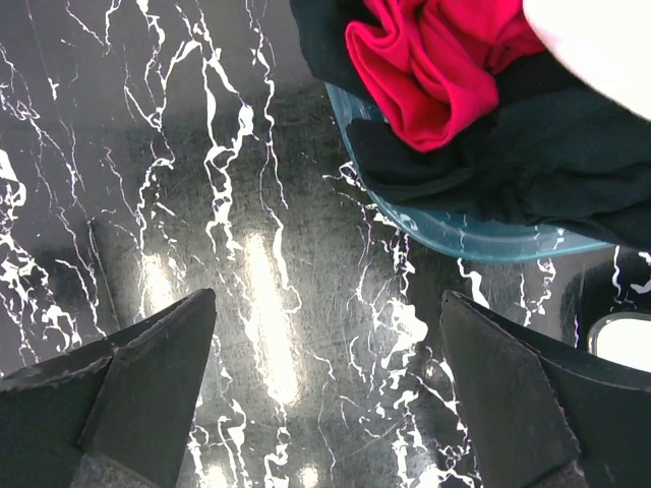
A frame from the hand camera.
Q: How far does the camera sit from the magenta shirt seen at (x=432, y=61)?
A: approximately 19.5cm
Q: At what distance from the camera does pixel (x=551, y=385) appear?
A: approximately 7.5cm
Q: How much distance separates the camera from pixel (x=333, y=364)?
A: approximately 32.3cm
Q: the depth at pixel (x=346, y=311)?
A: approximately 31.0cm
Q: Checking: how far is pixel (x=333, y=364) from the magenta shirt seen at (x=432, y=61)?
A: approximately 23.1cm
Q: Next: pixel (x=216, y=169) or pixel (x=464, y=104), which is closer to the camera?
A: pixel (x=464, y=104)
